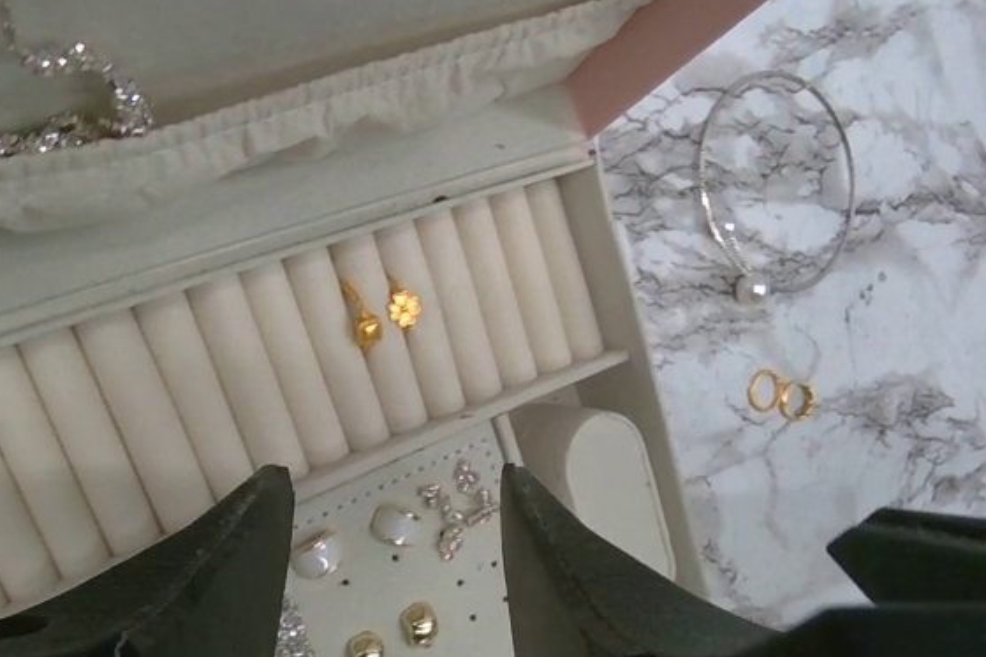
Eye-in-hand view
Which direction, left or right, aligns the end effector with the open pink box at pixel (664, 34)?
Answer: right
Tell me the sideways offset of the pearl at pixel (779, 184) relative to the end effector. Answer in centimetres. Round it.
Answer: 18 centimetres right
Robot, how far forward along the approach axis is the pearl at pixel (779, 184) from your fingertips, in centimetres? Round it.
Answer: 24 centimetres
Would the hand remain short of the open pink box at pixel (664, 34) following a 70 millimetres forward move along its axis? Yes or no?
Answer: yes
